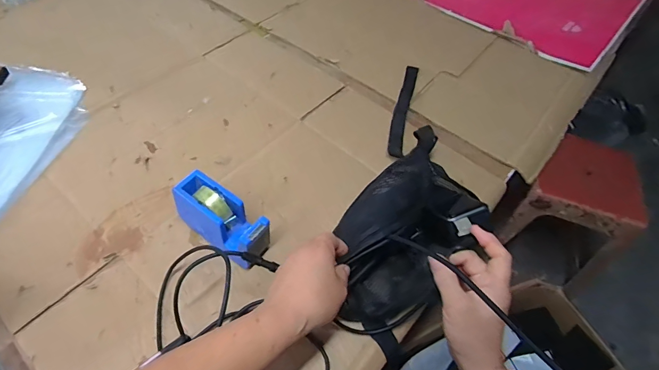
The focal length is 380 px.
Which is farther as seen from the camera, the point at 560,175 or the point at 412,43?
the point at 560,175

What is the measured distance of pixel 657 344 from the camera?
125.2cm

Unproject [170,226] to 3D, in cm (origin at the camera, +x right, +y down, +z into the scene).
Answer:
(-22.5, 5.8, 51.0)

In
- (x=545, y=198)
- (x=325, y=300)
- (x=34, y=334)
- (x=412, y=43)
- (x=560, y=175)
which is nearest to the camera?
(x=325, y=300)

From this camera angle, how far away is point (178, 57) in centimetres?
72.8

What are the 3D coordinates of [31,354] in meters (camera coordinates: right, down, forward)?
(-0.333, 0.190, 0.394)

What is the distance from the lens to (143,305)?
0.443m

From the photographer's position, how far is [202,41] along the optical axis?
76.4cm

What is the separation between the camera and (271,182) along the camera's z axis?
0.585m

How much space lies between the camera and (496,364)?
15.14 inches

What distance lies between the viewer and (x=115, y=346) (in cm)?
41.1

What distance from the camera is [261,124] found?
647 mm

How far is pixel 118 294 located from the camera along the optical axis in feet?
1.467

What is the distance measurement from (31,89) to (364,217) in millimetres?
622

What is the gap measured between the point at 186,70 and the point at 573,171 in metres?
1.039

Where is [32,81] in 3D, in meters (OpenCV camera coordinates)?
(-0.537, -0.188, 0.634)

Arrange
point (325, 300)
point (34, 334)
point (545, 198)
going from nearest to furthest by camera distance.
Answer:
point (325, 300) → point (34, 334) → point (545, 198)

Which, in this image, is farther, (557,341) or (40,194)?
(557,341)

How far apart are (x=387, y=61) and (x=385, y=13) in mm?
160

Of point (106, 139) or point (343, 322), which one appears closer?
point (343, 322)

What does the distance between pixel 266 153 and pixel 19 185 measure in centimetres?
36.9

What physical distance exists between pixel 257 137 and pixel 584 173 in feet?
3.031

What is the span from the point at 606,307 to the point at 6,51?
5.868 ft
